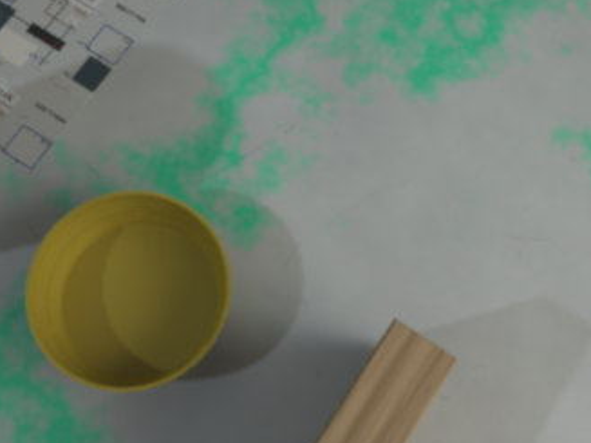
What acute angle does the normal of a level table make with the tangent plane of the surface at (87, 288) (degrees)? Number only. 90
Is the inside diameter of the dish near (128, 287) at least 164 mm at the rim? no
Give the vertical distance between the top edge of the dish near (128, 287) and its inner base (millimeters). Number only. 24
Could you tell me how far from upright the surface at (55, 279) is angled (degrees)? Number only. 18
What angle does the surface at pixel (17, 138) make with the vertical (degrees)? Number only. 90
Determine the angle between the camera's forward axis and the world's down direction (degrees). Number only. 17
